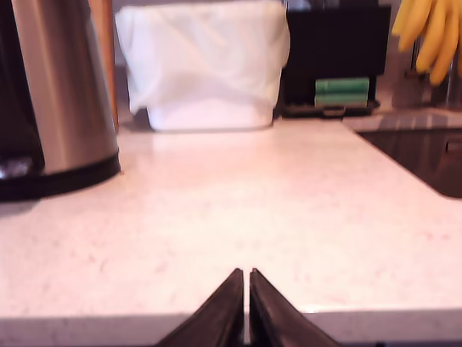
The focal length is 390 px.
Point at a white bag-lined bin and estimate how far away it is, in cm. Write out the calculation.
Position in the image: (205, 62)
Opposite edges: (126, 62), (286, 62)
Apparent size = 286 - 126 = 160 px
Real size ≈ 25.2 cm
Depth = focal length × real size / apparent size = 390 × 25.2 / 160 = 61.4 cm
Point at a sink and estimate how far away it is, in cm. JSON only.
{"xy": [455, 159], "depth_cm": 74.9}
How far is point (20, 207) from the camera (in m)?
0.320
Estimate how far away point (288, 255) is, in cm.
22.7
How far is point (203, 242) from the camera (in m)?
0.247
